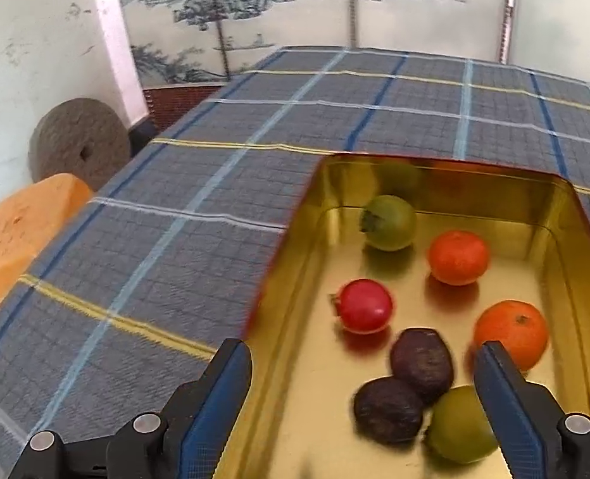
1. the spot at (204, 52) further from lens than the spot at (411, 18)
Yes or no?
yes
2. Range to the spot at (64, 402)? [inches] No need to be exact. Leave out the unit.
8
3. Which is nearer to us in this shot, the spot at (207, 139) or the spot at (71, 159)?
spot at (207, 139)
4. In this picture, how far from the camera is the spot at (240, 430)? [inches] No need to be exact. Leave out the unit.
6
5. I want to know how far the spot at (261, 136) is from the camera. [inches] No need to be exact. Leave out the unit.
16
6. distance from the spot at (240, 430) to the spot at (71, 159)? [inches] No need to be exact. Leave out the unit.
59
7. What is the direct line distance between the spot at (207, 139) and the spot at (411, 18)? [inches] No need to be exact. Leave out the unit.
31
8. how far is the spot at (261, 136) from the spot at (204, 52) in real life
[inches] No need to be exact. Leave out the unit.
45
